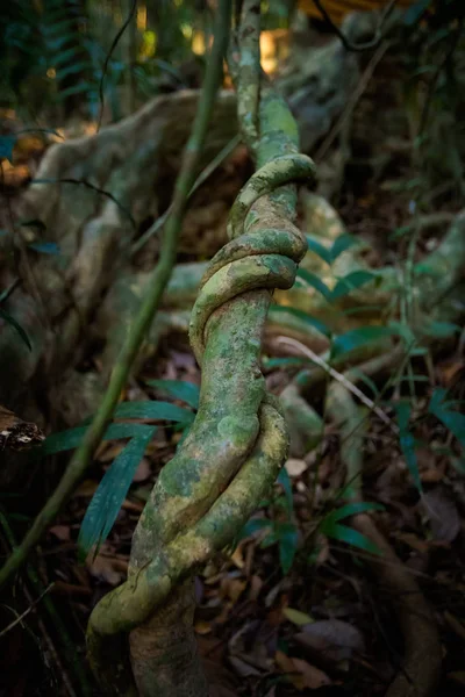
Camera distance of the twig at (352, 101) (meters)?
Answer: 1.818 m.
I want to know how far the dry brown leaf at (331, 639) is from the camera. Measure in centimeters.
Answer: 100.4 cm.
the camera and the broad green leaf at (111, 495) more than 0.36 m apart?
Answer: Yes.
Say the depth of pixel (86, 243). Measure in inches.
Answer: 58.0 in.
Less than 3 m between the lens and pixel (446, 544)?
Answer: Yes.
